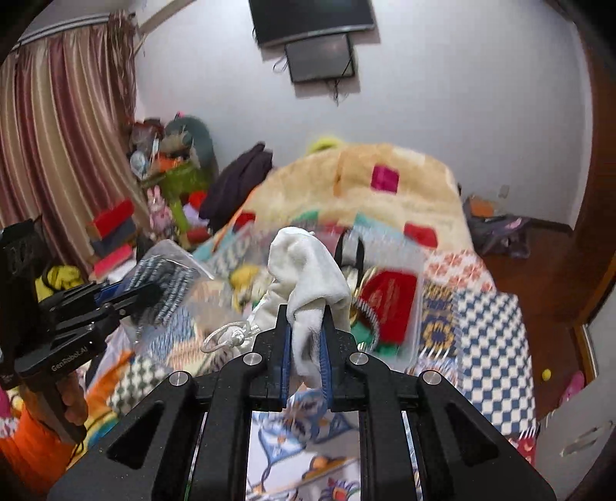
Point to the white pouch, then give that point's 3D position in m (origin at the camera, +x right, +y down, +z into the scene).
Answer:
[308,269], at (0.004, 0.007, 0.121)

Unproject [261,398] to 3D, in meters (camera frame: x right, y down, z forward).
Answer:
(-0.012, 0.044, 0.064)

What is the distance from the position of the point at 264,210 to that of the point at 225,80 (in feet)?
4.334

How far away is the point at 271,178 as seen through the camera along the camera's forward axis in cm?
85.7

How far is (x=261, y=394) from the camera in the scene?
0.212ft

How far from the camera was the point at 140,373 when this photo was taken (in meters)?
0.238

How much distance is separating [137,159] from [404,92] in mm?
2060

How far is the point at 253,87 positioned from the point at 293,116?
36.7 cm

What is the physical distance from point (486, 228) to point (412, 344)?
129.2cm

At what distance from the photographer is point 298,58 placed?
1.056 m

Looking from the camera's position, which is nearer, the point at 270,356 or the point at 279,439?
the point at 270,356

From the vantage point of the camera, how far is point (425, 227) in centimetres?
54.4

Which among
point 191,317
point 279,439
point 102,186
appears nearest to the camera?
point 279,439

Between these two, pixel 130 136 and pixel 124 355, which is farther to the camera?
pixel 130 136

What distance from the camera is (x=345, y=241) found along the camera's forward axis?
0.985 ft

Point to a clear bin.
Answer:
[414,308]

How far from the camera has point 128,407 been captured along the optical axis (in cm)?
19.4

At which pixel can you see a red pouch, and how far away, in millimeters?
(389,301), 227 millimeters

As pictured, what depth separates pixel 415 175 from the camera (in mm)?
659

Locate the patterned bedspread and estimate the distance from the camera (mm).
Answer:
[489, 320], 244 mm

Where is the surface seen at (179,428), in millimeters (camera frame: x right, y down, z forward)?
(-34, 48, 47)
